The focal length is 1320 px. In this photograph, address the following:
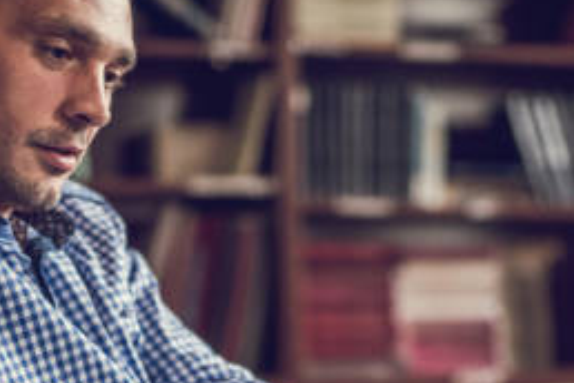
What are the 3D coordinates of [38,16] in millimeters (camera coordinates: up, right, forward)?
(180, -257, 1396)

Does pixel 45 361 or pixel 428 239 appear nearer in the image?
pixel 45 361

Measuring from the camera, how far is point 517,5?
3.42 metres

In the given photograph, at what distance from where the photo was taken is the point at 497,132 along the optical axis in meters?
3.32

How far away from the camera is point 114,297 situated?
1.53 m

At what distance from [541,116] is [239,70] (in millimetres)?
722

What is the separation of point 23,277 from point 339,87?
1672 millimetres

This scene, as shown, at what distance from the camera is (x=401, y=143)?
3.00 metres

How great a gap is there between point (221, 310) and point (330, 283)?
10.3 inches

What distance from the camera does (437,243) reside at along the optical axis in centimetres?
331

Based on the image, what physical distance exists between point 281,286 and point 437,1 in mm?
919

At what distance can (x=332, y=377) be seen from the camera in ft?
9.57

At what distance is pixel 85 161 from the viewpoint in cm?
292

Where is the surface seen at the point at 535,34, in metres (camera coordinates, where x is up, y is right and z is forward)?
(0.40, 0.64, 3.39)

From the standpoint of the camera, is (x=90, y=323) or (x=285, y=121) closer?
(x=90, y=323)

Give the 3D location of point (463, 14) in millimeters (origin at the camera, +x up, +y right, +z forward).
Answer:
(449, 451, 3382)

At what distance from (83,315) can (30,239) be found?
10 centimetres

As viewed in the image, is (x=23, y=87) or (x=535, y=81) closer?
(x=23, y=87)

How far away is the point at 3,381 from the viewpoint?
124 centimetres

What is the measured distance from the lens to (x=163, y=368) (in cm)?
156

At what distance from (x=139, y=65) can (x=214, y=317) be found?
628mm
